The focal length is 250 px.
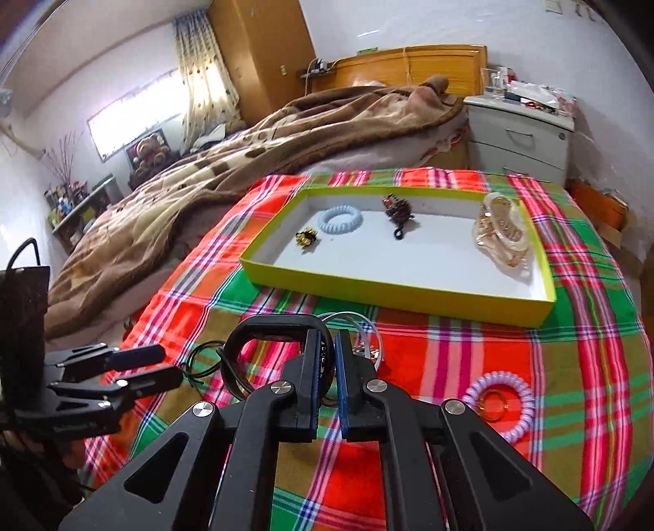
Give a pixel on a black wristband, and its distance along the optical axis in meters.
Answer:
[236,347], 0.134 meters

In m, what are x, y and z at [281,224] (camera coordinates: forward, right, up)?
(0.296, -0.053, 0.060)

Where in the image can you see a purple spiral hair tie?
(501, 404)

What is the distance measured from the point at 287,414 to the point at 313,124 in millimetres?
1118

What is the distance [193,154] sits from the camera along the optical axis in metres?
1.833

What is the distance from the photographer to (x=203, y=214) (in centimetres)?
49.9

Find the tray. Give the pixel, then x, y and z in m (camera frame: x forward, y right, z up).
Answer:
[368, 286], at (0.185, 0.032, -0.009)

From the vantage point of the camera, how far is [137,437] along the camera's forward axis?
0.142 meters

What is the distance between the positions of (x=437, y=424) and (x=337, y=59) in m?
2.119

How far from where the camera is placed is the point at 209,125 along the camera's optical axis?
6.631 feet

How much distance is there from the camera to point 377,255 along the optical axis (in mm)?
244

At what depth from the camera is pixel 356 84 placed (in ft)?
4.455

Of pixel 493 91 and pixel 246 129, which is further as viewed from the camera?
pixel 246 129

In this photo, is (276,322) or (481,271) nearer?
(276,322)

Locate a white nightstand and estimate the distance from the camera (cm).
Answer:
(519, 139), 54.1 cm

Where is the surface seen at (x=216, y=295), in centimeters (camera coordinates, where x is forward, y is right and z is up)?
(25.5, -11.7, -2.3)

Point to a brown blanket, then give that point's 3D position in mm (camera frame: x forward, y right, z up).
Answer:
(245, 155), at (802, -285, 426)

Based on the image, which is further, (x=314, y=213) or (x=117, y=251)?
(x=117, y=251)

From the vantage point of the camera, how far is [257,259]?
0.262 meters

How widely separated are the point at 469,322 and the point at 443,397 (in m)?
0.063

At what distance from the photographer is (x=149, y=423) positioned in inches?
6.02

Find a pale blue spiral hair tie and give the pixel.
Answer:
(340, 219)

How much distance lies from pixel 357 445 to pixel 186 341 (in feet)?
0.613
